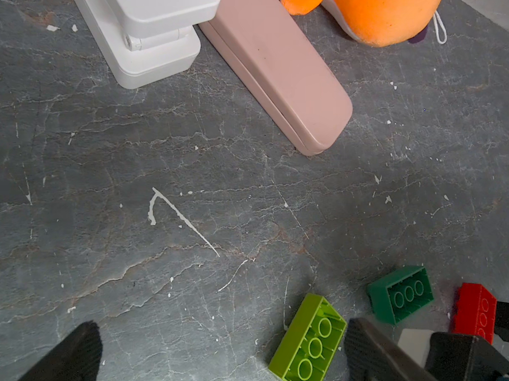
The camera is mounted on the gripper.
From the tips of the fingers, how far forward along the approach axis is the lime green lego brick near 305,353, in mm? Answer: about 71 mm
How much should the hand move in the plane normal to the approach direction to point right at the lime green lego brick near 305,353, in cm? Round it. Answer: right: 6 cm and down: 11 cm
